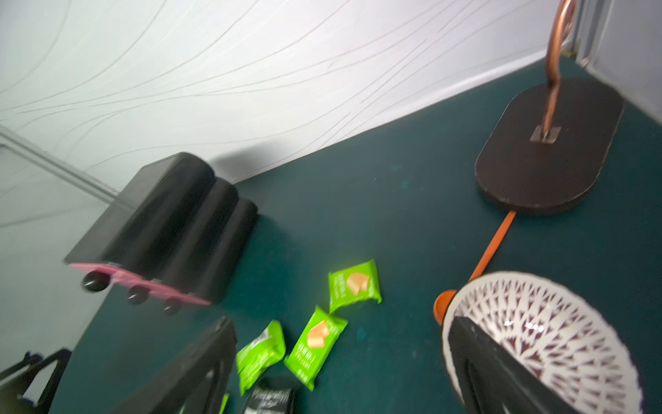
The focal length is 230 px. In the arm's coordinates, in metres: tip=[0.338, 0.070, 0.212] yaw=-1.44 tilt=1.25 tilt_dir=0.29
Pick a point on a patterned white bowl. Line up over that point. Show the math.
Patterned white bowl: pixel (543, 324)
Spot straight below the gripper: (428, 394)
Offset right in the picture: about 0.113 m
Offset up in the picture: about 0.039 m
Picture right, in the arm's axes = (cos(yaw), sin(yaw)) = (cos(-1.44), sin(-1.44)) = (0.130, -0.991)
Picture up, in the arm's axes = (-sin(yaw), cos(yaw)) = (0.991, 0.130)
Move = offset right * picture right + offset up * picture up = 0.113 * (0.130, -0.991) + 0.039 * (0.991, 0.130) = (0.053, -0.107) m
New position = tip + move = (0.338, 0.070) + (0.053, -0.107) = (0.391, -0.037) m
Length of the move = sqrt(0.053^2 + (-0.107)^2) = 0.119 m
Already lined up (within 0.02 m)? 0.119 >= 0.02, so no
